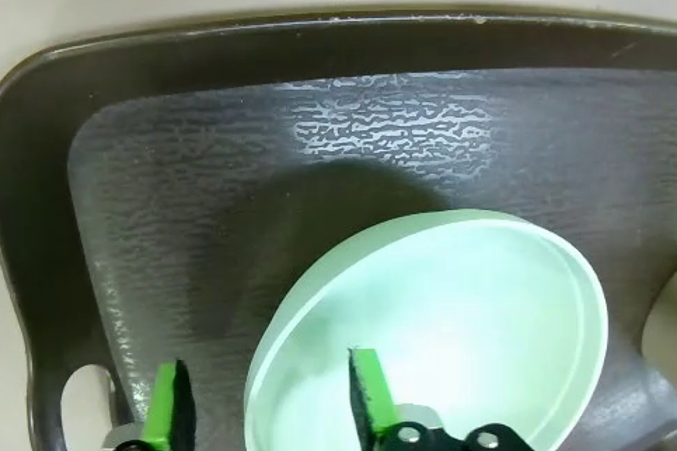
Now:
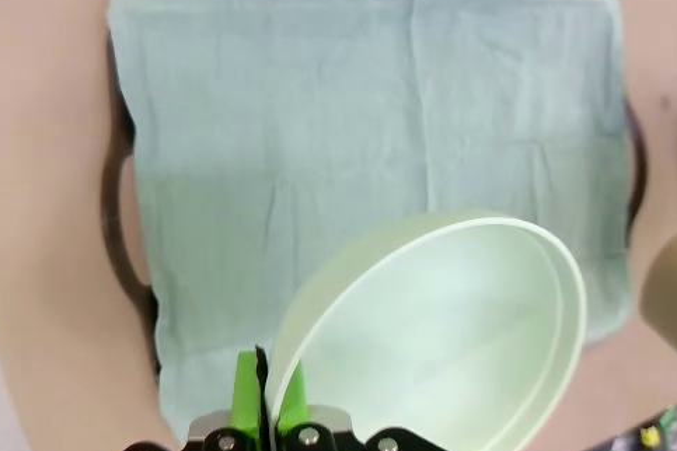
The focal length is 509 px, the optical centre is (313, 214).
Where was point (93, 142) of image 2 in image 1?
[6, 321]
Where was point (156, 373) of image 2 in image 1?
out of view
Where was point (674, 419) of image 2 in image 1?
out of view
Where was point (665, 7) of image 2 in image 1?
out of view
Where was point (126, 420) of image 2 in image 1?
out of view
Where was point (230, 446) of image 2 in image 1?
on the gripper
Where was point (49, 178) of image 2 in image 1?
out of view
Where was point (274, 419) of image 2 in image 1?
on the gripper
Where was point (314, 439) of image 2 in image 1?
on the gripper
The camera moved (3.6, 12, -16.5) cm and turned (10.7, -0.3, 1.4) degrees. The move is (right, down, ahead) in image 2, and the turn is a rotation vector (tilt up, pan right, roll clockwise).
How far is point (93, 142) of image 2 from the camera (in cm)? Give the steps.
In image 1: (6, 321)
Lens distortion: too large to triangulate
Estimated depth ~ 31.6 cm
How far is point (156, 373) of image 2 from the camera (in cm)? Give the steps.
In image 1: out of view, so can't triangulate
Estimated depth ~ 33.7 cm
